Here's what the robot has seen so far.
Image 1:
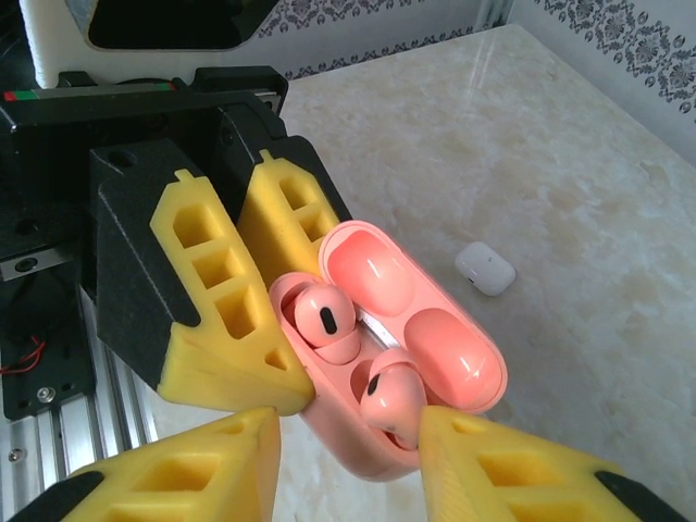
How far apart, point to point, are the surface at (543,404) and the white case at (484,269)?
approx 13.8 cm
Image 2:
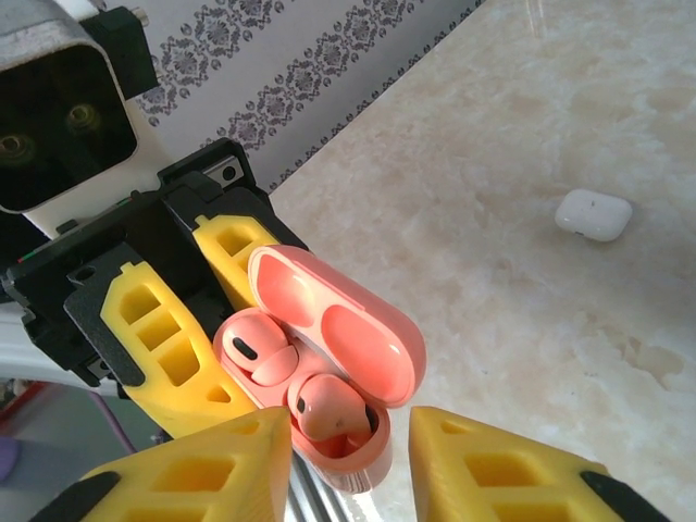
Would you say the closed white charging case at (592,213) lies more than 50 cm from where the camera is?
Nope.
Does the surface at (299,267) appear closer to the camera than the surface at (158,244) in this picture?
Yep.
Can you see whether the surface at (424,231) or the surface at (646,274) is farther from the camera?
The surface at (424,231) is the farther one.
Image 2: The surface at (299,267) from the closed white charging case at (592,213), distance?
Approximately 37.0 cm.
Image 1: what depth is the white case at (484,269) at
It's roughly 43.8 cm from the lens.
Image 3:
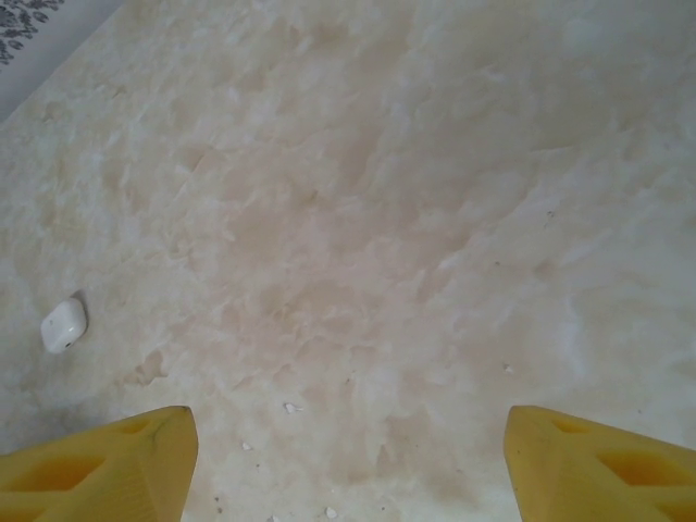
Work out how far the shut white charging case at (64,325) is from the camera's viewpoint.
Roughly 43.4 cm.
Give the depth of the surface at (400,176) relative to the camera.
Approximately 28.6 cm.
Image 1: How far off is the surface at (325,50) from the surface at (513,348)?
Roughly 54.5 cm.
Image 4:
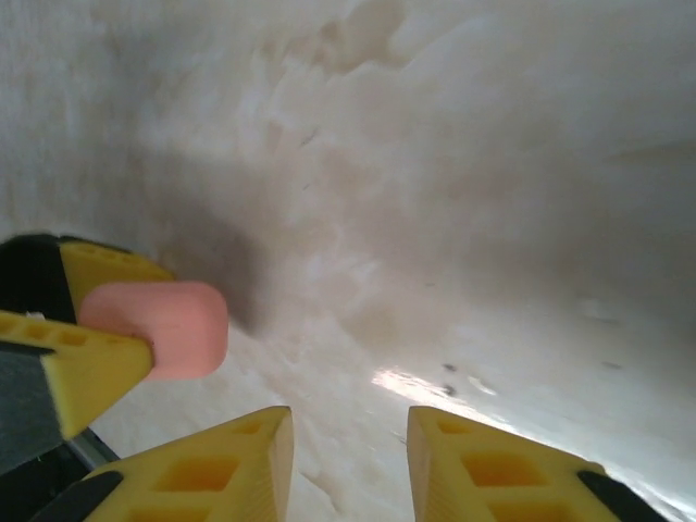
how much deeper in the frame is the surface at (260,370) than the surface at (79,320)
Depth difference is 3.8 cm.
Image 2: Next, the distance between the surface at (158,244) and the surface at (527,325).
That's roughly 33.4 cm.
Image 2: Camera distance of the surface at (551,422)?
Approximately 34.1 cm.
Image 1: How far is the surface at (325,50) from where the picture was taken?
It's roughly 68.7 cm from the lens.
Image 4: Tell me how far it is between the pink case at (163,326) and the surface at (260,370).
About 5.6 cm.
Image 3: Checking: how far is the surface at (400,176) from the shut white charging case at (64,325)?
Just about 37.8 cm.
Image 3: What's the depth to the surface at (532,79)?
The depth is 25.1 cm.
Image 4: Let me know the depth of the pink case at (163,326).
Close to 17.6 cm.
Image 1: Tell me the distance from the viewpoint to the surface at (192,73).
Close to 13.2 cm.
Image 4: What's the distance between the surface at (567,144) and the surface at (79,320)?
Best guess: 19.1 cm.
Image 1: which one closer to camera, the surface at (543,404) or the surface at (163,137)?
The surface at (163,137), it seems.
